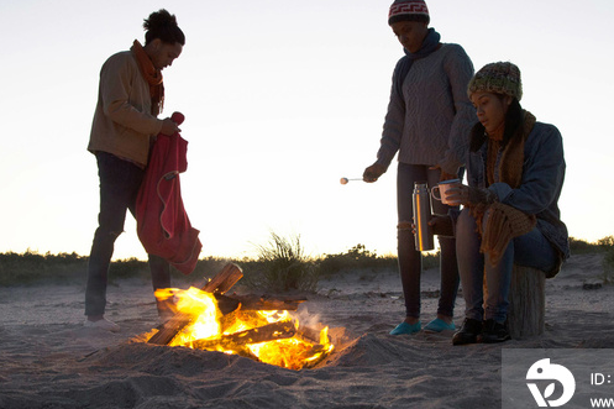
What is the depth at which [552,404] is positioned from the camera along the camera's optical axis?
2.13m

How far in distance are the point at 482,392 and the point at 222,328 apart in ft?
5.40

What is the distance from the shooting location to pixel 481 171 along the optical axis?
360 centimetres

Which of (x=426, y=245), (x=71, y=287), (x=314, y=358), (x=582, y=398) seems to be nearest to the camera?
(x=582, y=398)

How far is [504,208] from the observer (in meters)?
3.18

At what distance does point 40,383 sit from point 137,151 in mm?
1987

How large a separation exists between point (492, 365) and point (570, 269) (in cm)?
745

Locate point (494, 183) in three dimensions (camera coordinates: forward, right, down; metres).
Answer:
(3.38, 0.97, -0.11)

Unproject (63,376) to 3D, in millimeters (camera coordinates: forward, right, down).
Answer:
(2769, -1033, 729)

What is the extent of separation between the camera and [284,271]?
7.85 m

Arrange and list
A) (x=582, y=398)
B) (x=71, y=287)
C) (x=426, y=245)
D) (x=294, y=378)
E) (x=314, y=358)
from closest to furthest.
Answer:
(x=582, y=398)
(x=294, y=378)
(x=314, y=358)
(x=426, y=245)
(x=71, y=287)

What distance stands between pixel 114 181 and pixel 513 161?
2.46m

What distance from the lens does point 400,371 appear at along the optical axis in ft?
8.94

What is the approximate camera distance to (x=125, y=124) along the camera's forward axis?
13.6ft

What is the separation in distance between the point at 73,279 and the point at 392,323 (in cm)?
748

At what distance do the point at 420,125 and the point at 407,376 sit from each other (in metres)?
1.89

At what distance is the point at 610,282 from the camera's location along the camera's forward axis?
789cm

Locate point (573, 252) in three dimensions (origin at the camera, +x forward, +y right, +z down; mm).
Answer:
(10584, 4330, 782)

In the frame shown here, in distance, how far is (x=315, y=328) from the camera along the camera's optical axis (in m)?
3.54

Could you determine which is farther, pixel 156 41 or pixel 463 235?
pixel 156 41

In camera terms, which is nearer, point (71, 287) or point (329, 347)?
point (329, 347)

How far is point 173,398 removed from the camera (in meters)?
2.29

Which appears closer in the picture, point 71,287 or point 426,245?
point 426,245
